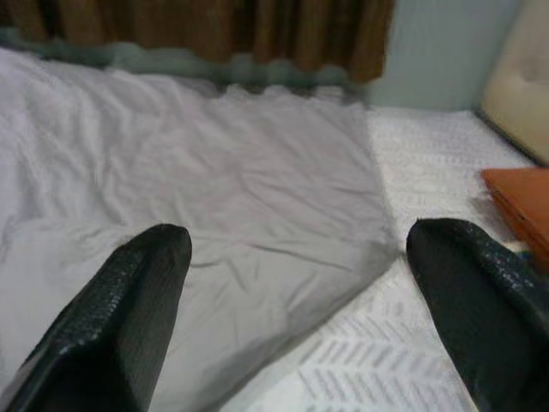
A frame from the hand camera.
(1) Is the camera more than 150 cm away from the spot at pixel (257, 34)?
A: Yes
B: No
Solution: B
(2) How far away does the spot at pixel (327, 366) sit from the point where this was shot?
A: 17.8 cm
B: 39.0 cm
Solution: B
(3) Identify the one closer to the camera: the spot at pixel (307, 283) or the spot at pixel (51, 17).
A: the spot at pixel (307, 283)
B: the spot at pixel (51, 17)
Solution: A
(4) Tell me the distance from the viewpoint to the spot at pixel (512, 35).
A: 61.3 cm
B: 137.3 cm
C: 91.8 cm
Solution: C
